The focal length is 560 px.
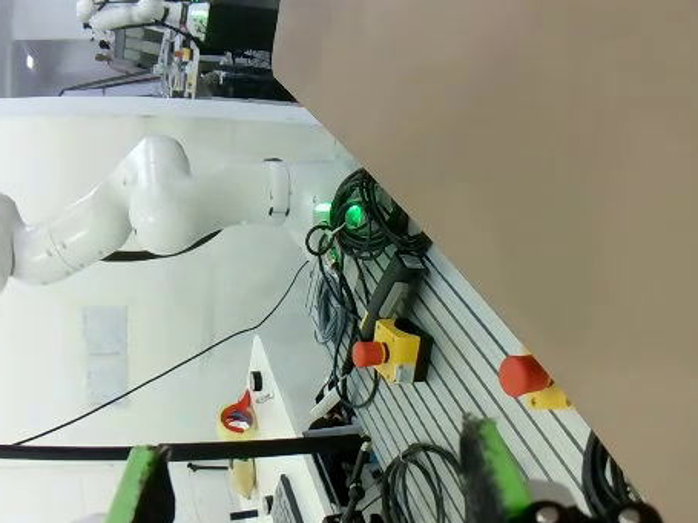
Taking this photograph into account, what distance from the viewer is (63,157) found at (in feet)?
3.442

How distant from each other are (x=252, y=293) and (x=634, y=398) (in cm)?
111.9

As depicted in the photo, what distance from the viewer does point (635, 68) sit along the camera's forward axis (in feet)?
1.127

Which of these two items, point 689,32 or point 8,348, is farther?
point 8,348

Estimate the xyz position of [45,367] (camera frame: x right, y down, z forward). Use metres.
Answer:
(-0.802, 0.272, 1.307)

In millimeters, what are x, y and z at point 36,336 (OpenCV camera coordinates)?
(-794, 183, 1256)

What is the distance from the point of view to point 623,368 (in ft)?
1.187

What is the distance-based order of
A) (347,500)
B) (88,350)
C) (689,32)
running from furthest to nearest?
(88,350) → (347,500) → (689,32)

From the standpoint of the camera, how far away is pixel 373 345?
0.794 m

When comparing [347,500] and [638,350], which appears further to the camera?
[347,500]

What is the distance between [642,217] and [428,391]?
0.504 meters

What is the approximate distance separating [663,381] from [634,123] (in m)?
0.177

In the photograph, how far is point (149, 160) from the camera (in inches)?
29.11

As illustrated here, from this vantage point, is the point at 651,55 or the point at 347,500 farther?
the point at 347,500

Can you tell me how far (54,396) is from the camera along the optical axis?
1361mm

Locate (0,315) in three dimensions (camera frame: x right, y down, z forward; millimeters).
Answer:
(-867, 123, 1200)

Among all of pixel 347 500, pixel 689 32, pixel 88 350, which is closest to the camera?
pixel 689 32

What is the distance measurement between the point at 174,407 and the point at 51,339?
1.346 ft

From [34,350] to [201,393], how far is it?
1.589ft

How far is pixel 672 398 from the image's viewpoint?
31.5 centimetres

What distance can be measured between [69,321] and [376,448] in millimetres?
828

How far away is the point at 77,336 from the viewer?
129.2 centimetres

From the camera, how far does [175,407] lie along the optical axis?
1503 millimetres
